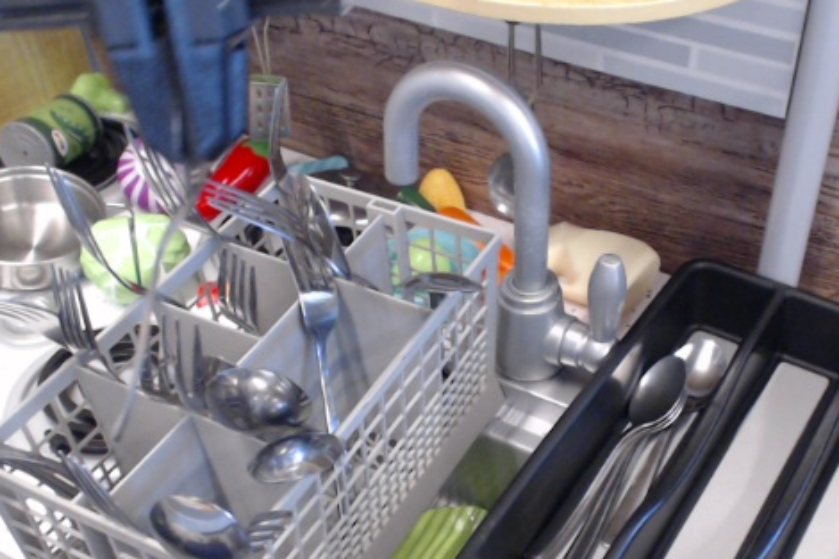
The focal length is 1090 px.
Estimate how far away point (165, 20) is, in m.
0.307
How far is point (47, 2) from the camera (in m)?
0.304
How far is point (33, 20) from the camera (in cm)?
30.6
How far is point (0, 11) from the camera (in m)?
0.305
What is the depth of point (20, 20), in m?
0.306
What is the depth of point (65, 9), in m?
0.305
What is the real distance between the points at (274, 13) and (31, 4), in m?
0.068
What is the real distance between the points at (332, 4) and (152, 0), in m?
0.050
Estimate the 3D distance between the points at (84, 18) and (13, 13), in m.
0.020
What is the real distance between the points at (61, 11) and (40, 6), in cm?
0.6
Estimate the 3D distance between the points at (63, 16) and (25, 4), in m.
0.010
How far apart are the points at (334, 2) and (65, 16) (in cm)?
7.6
